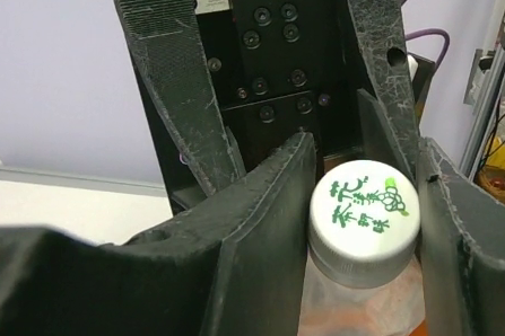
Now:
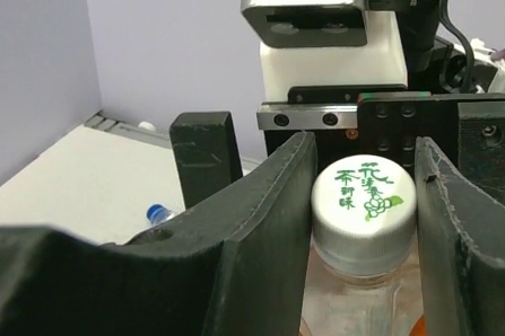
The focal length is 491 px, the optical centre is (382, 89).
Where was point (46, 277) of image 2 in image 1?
on the gripper
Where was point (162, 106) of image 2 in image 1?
[7, 134]
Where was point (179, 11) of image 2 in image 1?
[16, 24]
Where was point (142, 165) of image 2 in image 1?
out of view
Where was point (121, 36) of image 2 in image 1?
out of view
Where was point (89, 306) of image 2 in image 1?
on the gripper
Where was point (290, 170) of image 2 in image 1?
on the gripper
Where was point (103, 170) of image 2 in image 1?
out of view
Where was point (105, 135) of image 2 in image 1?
out of view
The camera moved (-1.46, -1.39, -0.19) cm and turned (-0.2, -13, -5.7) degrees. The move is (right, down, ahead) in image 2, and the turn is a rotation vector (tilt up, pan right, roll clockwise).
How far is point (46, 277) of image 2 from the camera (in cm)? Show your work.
In image 1: it moves with the camera, so can't triangulate
Depth ≈ 3.3 cm
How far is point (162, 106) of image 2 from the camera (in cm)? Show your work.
In image 1: (7, 134)
Lens distortion: too large to triangulate
Depth ≈ 106.4 cm
